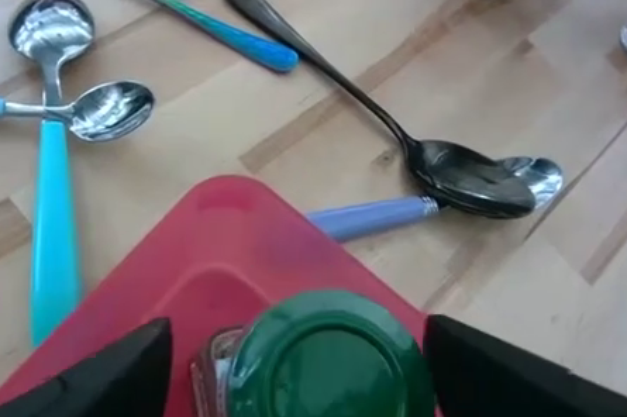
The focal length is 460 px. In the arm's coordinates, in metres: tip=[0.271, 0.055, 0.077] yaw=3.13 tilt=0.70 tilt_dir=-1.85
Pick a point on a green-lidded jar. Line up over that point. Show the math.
Green-lidded jar: pixel (317, 396)
Where the gripper would land: (299, 334)
Error right in the image ≈ -0.003 m
Error up in the image ≈ -0.014 m
Image right, in the arm's axes = (cos(yaw), sin(yaw)) = (cos(3.13), sin(3.13)) = (-1.000, 0.012)
Image up, in the arm's axes = (-sin(yaw), cos(yaw)) = (-0.012, -1.000)
Move = error right × image right + error up × image up = -0.003 × (-1.000, 0.012) + (-0.014) × (-0.012, -1.000) = (0.003, 0.014) m
Goal = tip + move = (0.271, 0.055) + (0.003, 0.014) = (0.274, 0.069) m
Length of the move = √(0.003² + 0.014²) = 0.014 m
Lined up before moving (within 0.02 m)? 0.014 < 0.02, so yes
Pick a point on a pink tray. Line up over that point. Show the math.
Pink tray: pixel (168, 302)
Where the gripper would land: (299, 334)
Error right in the image ≈ -0.029 m
Error up in the image ≈ 0.026 m
Image right, in the arm's axes = (cos(yaw), sin(yaw)) = (cos(3.13), sin(3.13)) = (-1.000, 0.012)
Image up, in the arm's axes = (-sin(yaw), cos(yaw)) = (-0.012, -1.000)
Move = error right × image right + error up × image up = -0.029 × (-1.000, 0.012) + 0.026 × (-0.012, -1.000) = (0.029, -0.026) m
Goal = tip + move = (0.271, 0.055) + (0.029, -0.026) = (0.300, 0.029) m
Length of the move = √(0.029² + (-0.026)²) = 0.039 m
Lined up before moving (within 0.02 m)? 0.039 ≥ 0.02, so no
